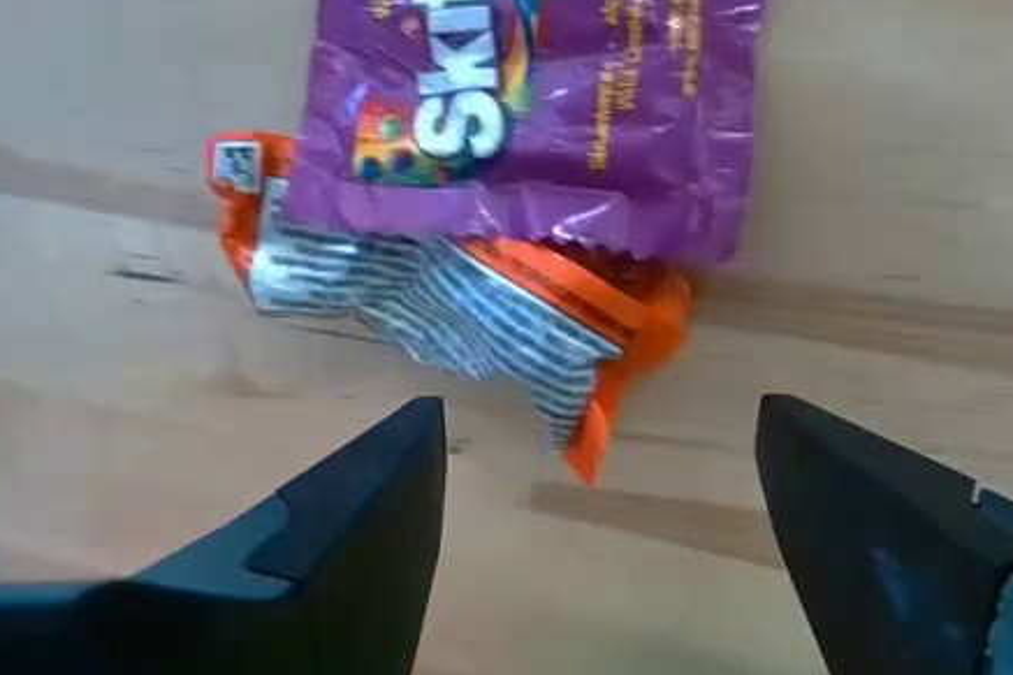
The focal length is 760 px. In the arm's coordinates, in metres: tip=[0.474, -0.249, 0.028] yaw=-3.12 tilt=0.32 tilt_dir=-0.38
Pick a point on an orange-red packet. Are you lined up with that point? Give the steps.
Orange-red packet: pixel (483, 309)
Spot straight below the gripper: (631, 410)
Gap right in the picture: about -0.022 m
Gap up in the picture: about 0.015 m
Picture right, in the arm's axes = (cos(yaw), sin(yaw)) = (cos(-3.12), sin(-3.12)) = (-1.000, -0.022)
Picture up, in the arm's axes = (-sin(yaw), cos(yaw)) = (0.022, -1.000)
Move = gap right * picture right + gap up * picture up = -0.022 * (-1.000, -0.022) + 0.015 * (0.022, -1.000) = (0.022, -0.015) m
Goal = tip + move = (0.474, -0.249) + (0.022, -0.015) = (0.496, -0.264) m
Length of the move = sqrt(0.022^2 + (-0.015)^2) = 0.027 m
Lined up (within 0.02 m)? 0.027 >= 0.02, so no
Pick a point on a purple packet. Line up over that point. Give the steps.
Purple packet: pixel (543, 40)
Spot straight below the gripper: (631, 410)
Gap right in the picture: about -0.016 m
Gap up in the picture: about 0.055 m
Picture right, in the arm's axes = (cos(yaw), sin(yaw)) = (cos(-3.12), sin(-3.12)) = (-1.000, -0.022)
Picture up, in the arm's axes = (-sin(yaw), cos(yaw)) = (0.022, -1.000)
Move = gap right * picture right + gap up * picture up = -0.016 * (-1.000, -0.022) + 0.055 * (0.022, -1.000) = (0.017, -0.055) m
Goal = tip + move = (0.474, -0.249) + (0.017, -0.055) = (0.491, -0.304) m
Length of the move = sqrt(0.017^2 + (-0.055)^2) = 0.058 m
Lined up before moving (within 0.02 m)? 0.058 >= 0.02, so no
